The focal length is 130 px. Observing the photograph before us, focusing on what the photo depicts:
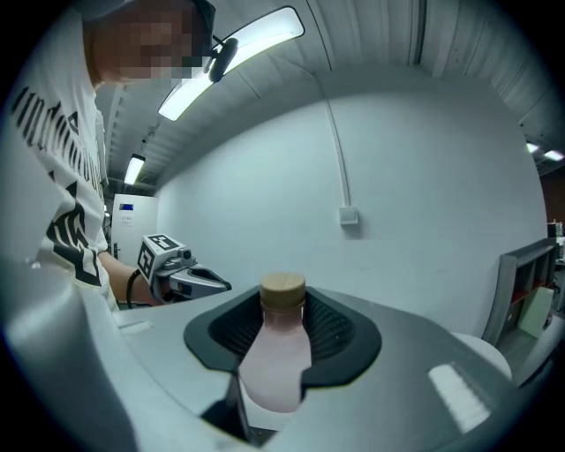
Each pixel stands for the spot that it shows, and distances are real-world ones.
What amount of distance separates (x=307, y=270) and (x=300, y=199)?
409 mm

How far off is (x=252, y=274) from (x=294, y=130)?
105.9 centimetres

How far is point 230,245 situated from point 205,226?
16.09 inches

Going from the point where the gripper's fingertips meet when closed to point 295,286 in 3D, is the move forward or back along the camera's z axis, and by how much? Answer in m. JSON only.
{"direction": "back", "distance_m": 0.021}

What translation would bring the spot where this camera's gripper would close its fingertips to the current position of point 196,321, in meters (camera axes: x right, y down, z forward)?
(-0.035, -0.005, -0.058)

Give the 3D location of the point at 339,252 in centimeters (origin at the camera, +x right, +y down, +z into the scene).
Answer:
(28.9, 15.5, 65.6)

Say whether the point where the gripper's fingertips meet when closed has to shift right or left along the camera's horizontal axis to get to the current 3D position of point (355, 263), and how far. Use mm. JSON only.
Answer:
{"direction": "right", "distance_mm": 370}

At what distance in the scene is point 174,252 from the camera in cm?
21.8

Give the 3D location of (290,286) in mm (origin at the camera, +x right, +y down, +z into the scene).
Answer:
(5, 43, 86)

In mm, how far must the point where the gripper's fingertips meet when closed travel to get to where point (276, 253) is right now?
721

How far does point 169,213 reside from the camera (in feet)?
5.438

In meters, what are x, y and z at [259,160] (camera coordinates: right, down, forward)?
(-0.178, -0.470, 0.935)

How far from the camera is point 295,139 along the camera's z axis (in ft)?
2.688

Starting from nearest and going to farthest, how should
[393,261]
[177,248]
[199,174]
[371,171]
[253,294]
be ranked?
[253,294] → [177,248] → [393,261] → [371,171] → [199,174]

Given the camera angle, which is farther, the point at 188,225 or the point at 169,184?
the point at 169,184

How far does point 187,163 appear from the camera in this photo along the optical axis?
152.3 cm

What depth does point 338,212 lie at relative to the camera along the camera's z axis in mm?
674

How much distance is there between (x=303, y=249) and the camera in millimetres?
743

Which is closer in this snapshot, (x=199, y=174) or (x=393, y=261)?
(x=393, y=261)

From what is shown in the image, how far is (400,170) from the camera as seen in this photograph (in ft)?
1.765

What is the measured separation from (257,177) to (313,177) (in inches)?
16.36

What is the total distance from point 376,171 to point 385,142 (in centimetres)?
19.9

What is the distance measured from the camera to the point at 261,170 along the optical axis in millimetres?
918

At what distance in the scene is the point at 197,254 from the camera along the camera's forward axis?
1215 millimetres

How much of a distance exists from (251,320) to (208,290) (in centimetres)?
14.7

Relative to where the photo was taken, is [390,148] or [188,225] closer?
[390,148]

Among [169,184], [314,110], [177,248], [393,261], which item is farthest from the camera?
[169,184]
